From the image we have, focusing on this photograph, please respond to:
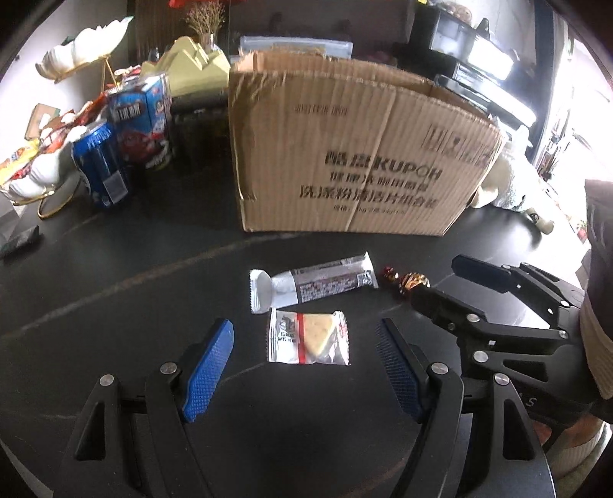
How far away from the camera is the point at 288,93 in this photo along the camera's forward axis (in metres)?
0.114

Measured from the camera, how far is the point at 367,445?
0.409 ft

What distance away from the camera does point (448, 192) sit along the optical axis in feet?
0.612

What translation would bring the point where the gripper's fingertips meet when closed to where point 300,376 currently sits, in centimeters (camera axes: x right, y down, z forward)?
(-0.2, 4.8, 2.3)

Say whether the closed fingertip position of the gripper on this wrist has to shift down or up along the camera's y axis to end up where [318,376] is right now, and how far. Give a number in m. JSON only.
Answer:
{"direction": "down", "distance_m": 0.048}

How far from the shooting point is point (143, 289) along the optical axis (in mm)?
176

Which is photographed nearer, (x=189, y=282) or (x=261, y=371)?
(x=261, y=371)

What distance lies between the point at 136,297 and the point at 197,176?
17.5 centimetres

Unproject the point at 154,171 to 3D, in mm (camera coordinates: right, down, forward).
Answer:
(-217, -129, 275)

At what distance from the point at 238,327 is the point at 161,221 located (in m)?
0.151

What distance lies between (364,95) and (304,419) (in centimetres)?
21.5

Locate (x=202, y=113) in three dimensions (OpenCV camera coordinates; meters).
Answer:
(-0.140, -0.203, 0.258)

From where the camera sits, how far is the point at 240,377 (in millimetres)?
148

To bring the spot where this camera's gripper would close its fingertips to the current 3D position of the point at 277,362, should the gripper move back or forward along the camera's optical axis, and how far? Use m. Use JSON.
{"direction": "forward", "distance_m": 0.027}

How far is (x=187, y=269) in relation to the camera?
19.4 cm

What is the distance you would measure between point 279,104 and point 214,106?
21.8cm

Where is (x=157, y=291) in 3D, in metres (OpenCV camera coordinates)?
(-0.129, 0.028, 0.177)

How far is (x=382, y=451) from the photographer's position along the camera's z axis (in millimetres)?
122

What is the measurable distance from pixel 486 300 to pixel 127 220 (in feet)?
1.401

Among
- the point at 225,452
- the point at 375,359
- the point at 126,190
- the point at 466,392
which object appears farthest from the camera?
the point at 126,190

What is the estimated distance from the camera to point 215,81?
11.27 inches

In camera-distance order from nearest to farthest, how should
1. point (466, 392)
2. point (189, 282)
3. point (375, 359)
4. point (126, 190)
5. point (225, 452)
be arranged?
point (466, 392) → point (225, 452) → point (375, 359) → point (189, 282) → point (126, 190)

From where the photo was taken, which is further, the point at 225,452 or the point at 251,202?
the point at 251,202

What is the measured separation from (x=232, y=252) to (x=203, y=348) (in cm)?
13.3

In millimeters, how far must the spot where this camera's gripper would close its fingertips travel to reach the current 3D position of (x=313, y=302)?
57

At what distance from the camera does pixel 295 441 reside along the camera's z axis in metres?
0.125

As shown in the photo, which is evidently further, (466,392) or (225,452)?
(225,452)
